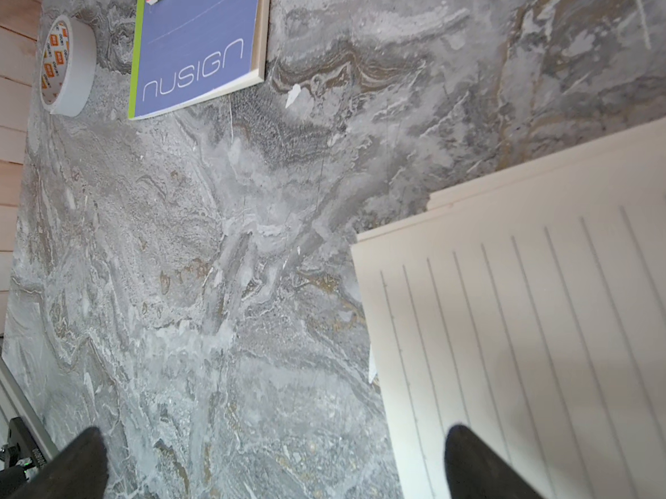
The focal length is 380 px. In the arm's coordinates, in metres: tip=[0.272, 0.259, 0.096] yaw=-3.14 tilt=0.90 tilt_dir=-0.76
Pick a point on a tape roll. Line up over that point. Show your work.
Tape roll: pixel (66, 77)
Going straight down, the gripper lands at: (379, 401)
Offset right in the image ≈ -0.333 m
Offset up in the image ≈ 0.222 m
Image right, in the arm's axes = (cos(yaw), sin(yaw)) = (cos(-3.14), sin(-3.14)) = (-1.000, -0.002)
Image up, in the arm's axes = (-sin(yaw), cos(yaw)) = (0.002, -1.000)
Move = offset right × image right + offset up × image up = -0.333 × (-1.000, -0.002) + 0.222 × (0.002, -1.000) = (0.333, -0.221) m
Goal = tip + move = (0.272, 0.259) + (0.333, -0.221) = (0.605, 0.038) m
Length of the move = √(0.333² + (-0.221)²) = 0.400 m
Lined up to begin with (within 0.02 m)? 0.400 ≥ 0.02, so no
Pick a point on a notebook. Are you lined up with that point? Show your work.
Notebook: pixel (199, 44)
Going straight down, the gripper lands at: (379, 401)
Offset right in the image ≈ -0.139 m
Offset up in the image ≈ 0.185 m
Image right, in the arm's axes = (cos(yaw), sin(yaw)) = (cos(-3.14), sin(-3.14)) = (-1.000, -0.002)
Image up, in the arm's axes = (-sin(yaw), cos(yaw)) = (0.002, -1.000)
Move = offset right × image right + offset up × image up = -0.139 × (-1.000, -0.002) + 0.185 × (0.002, -1.000) = (0.139, -0.185) m
Goal = tip + move = (0.272, 0.259) + (0.139, -0.185) = (0.411, 0.074) m
Length of the move = √(0.139² + (-0.185)²) = 0.231 m
Lined up (within 0.02 m)? 0.231 ≥ 0.02, so no
